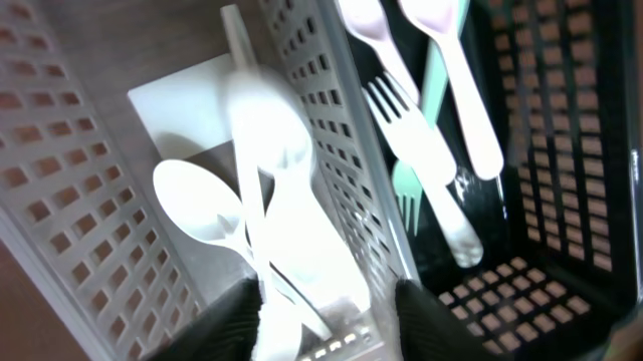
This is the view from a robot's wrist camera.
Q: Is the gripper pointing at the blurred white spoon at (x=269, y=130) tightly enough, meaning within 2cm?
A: No.
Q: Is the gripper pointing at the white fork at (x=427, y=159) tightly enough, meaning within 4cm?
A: No.
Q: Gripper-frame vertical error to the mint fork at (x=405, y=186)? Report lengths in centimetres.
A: Down by 2.1cm.
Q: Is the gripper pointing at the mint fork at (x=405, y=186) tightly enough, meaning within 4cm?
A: No.
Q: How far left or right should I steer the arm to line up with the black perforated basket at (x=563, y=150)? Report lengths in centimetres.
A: Right by 13.7cm.
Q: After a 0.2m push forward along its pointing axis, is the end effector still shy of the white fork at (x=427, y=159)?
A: No.
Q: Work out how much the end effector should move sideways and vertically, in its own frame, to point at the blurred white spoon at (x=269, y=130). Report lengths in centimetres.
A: Left by 2.8cm, up by 2.1cm.
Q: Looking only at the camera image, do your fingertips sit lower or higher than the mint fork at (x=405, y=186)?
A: Lower.
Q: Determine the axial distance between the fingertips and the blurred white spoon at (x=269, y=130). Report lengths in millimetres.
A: About 95mm.
